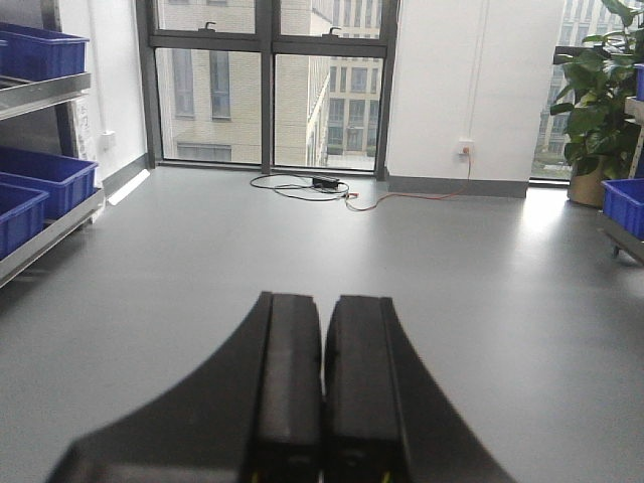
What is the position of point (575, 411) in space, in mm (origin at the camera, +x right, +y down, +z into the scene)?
(731, 534, 1386)

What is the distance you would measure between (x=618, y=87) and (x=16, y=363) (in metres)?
3.207

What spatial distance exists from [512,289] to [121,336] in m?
1.511

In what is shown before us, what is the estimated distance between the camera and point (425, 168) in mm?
3233

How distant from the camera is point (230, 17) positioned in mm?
3331

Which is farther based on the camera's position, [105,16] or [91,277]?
[105,16]

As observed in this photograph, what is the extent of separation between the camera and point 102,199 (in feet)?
7.789

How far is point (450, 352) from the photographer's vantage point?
63.70 inches

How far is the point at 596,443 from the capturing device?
1.279 m

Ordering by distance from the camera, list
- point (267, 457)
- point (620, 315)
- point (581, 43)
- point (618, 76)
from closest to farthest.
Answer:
point (267, 457) → point (620, 315) → point (618, 76) → point (581, 43)

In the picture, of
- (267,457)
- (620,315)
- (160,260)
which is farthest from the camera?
(160,260)

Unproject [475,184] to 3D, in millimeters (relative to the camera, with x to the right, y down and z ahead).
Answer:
(1066, -226, 3234)

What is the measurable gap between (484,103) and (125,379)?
8.486ft

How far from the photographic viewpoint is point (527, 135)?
3.123 m

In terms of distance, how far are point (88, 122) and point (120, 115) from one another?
1.576ft

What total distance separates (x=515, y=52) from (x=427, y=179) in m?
0.908

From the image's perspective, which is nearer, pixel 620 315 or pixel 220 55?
pixel 620 315

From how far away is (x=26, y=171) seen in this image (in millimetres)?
2175

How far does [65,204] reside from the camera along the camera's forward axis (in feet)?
6.674

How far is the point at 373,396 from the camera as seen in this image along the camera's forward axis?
0.087 metres

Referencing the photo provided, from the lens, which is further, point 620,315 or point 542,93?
point 542,93

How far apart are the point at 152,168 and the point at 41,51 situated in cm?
162.0

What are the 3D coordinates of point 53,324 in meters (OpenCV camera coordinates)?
(-0.872, 0.356, 1.684)
